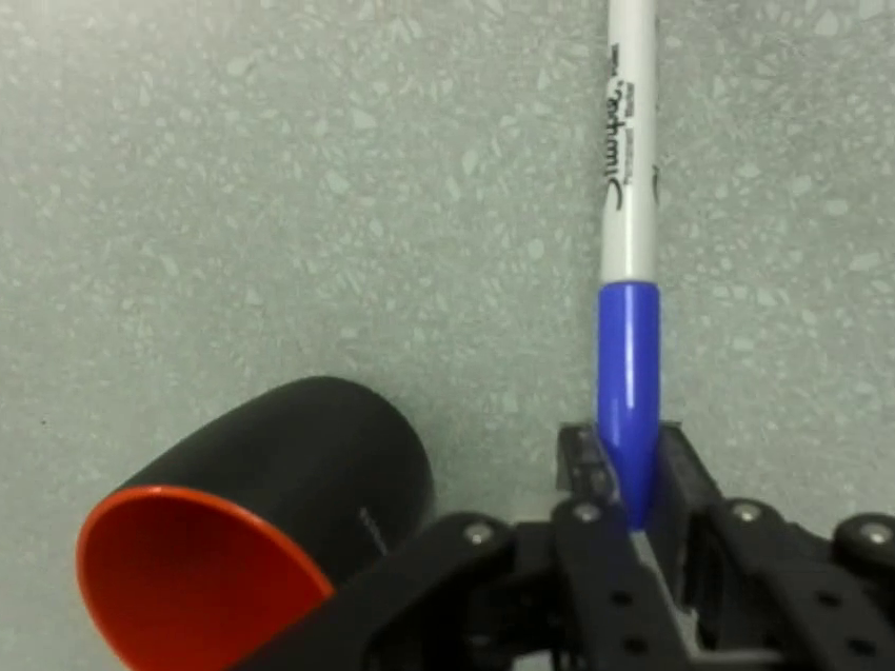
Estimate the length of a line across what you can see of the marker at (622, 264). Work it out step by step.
Physical span ≈ 1.2 cm
Edges: (601, 264), (655, 264)
Span in pixels = 655 - 601 = 54 px
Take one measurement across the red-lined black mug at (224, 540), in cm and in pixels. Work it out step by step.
Physical span ≈ 10.9 cm
Edges: (98, 629), (401, 416)
Span in pixels = √((401 - 98)² + (629 - 416)²) = 370 px
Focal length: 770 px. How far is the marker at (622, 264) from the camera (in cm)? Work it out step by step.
Distance from the camera = focal length · physical span / span in pixels = 770 · 1.2 / 54 = 17.1 cm
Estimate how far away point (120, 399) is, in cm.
31.1
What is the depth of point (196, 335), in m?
0.284
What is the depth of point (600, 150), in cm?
21.2
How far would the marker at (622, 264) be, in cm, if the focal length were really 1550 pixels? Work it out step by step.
Distance from the camera = focal length · physical span / span in pixels = 1550 · 1.2 / 54 = 34.4 cm
